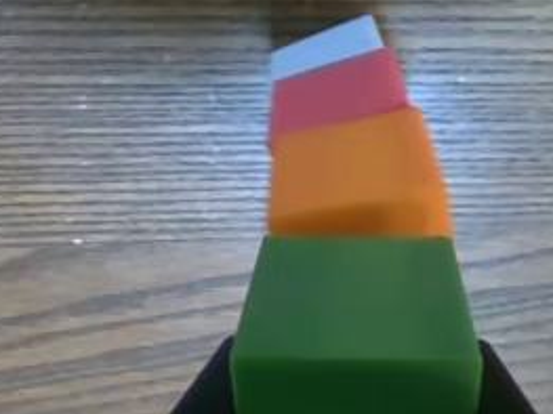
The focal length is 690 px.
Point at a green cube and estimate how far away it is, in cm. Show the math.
Location: (358, 356)
Edge pixels: (234, 384), (478, 384)
Apparent size = 478 - 234 = 244 px
True size ~ 2.6 cm
Distance = focal length * true size / apparent size = 690 * 2.6 / 244 = 7.4 cm
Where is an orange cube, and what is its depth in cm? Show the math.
Location: (358, 183)
Edge pixels: (274, 170), (440, 172)
Apparent size = sqrt((440 - 274)**2 + (172 - 170)**2) = 166 px
True size ~ 2.7 cm
Distance = focal length * true size / apparent size = 690 * 2.7 / 166 = 11.2 cm
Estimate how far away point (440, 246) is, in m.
0.090
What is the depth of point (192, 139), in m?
0.175
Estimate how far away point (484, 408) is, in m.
0.076
